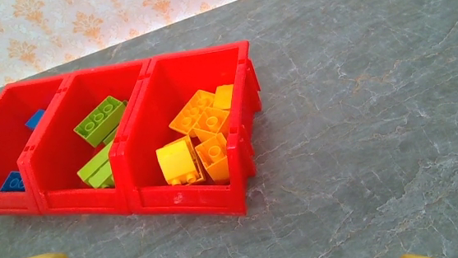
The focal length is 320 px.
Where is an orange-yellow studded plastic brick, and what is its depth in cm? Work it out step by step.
Position in the image: (201, 100)
Edges: (180, 132), (204, 91)
Size in the image = √((204 − 180)² + (132 − 91)²) = 48 px
Real size ≈ 5.9 cm
Distance from the camera = focal length × real size / size in the image = 320 × 5.9 / 48 = 39.3 cm
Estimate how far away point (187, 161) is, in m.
0.31
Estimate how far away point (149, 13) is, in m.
0.58
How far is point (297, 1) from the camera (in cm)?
49.7
